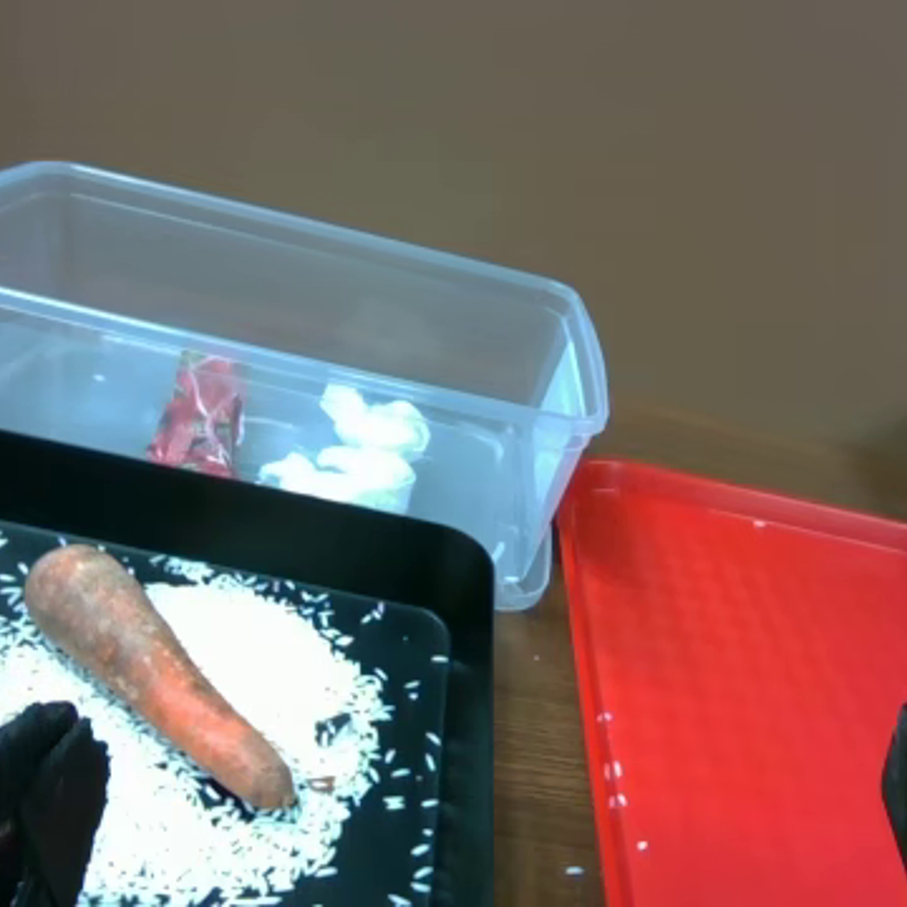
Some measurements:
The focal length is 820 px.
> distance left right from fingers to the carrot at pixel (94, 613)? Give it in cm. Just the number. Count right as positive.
-13.6
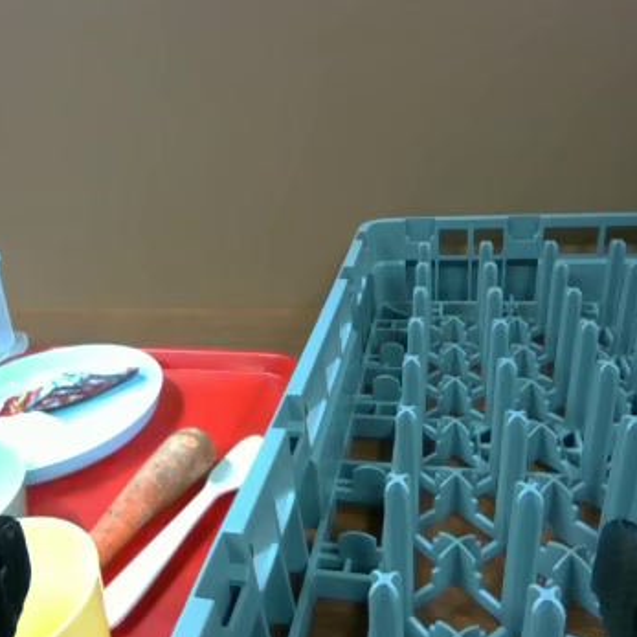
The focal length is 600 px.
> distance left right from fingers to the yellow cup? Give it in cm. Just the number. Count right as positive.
-8.6
